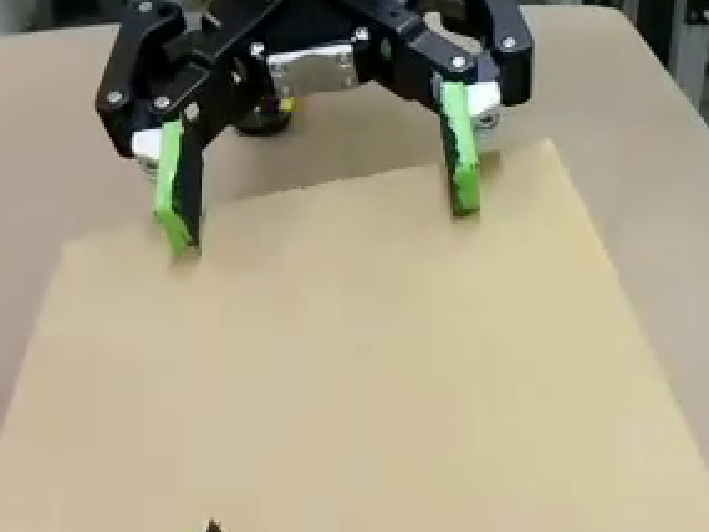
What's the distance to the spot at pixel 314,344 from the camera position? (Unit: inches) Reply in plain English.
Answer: 10 inches, roughly.
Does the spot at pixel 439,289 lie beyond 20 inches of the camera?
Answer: no
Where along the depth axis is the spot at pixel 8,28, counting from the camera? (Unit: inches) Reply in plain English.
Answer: Maybe 105 inches.
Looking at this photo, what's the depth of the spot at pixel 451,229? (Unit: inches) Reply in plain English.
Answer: The camera is 11 inches from the spot at pixel 451,229.
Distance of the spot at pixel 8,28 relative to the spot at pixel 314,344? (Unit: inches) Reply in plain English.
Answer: I get 109 inches.
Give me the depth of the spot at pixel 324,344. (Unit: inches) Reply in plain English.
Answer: Maybe 10 inches.
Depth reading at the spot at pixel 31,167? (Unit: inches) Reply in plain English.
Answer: That's 22 inches.
